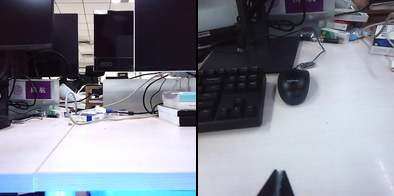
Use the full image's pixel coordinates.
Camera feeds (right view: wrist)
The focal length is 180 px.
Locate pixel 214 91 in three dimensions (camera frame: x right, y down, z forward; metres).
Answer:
(-0.139, -0.012, 0.317)

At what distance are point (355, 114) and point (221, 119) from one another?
210mm

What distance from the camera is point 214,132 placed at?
28.9 cm

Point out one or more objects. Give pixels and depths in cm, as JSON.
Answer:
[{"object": "black mouse", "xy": [294, 85], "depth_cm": 32.5}, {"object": "table", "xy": [346, 135], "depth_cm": 26.9}]

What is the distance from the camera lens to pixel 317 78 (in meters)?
0.399

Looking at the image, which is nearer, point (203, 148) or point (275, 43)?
point (203, 148)

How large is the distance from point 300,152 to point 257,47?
36.6cm

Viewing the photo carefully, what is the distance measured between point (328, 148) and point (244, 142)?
12.0 cm

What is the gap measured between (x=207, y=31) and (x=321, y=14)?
0.338 m

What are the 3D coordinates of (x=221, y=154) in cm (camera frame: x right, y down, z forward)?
(-10.2, 7.8, 25.6)

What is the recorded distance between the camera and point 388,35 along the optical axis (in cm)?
49.6

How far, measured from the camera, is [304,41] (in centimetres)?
58.0

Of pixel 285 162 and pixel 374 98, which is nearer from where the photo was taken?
pixel 285 162

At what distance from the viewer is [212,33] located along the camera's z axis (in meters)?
0.540

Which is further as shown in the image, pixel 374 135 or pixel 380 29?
pixel 380 29

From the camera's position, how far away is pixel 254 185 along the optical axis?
21.8 cm

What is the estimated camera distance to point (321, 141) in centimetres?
26.2

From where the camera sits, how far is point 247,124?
28.2 cm
